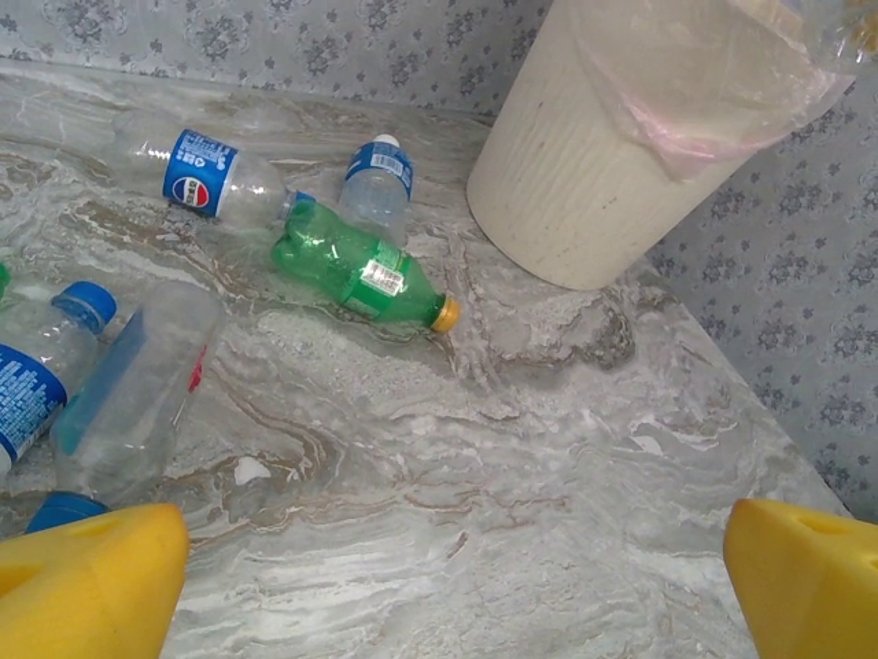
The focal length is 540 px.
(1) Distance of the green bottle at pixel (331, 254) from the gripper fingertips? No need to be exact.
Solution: 34 cm
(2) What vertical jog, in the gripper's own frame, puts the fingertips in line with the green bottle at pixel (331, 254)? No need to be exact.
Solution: down by 5 cm
